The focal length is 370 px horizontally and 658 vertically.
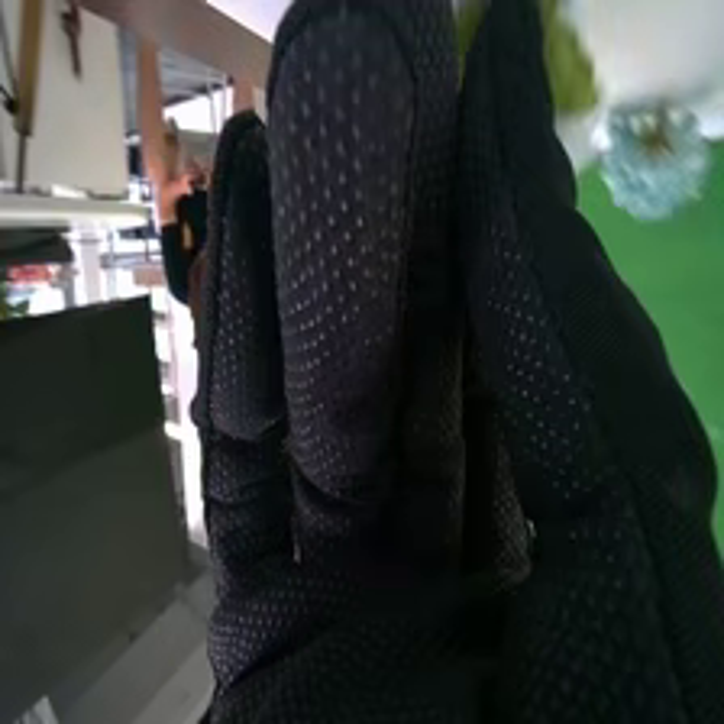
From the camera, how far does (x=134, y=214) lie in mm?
684

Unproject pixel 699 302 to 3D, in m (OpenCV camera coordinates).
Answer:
(0.883, -0.085, 0.958)

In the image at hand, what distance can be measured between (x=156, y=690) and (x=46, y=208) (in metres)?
2.96

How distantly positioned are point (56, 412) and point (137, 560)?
0.21 metres

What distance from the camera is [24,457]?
1.915 ft

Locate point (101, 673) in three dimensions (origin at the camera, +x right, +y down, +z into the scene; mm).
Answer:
(-2017, 1353, 2766)

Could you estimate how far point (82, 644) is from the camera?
64.0 cm

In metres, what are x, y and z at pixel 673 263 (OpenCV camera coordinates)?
(0.825, -0.145, 0.969)

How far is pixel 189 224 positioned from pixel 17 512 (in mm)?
1718

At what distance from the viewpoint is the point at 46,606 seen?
1.980ft

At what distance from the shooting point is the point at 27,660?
1.913ft

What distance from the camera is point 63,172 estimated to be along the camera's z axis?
1.67 metres

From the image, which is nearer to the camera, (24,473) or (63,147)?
(24,473)

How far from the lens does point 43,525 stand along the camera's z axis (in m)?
0.60

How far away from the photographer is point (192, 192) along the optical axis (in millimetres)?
2058

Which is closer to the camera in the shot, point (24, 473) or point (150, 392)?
point (24, 473)

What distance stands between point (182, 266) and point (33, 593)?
171.8 centimetres

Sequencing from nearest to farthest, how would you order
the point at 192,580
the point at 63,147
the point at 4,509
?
the point at 4,509
the point at 63,147
the point at 192,580

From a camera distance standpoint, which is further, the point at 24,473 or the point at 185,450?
the point at 185,450

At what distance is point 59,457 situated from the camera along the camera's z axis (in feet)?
2.04

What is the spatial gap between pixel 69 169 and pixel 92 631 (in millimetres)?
1577

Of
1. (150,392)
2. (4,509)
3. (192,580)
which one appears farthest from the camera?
(192,580)

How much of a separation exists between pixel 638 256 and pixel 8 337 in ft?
4.56
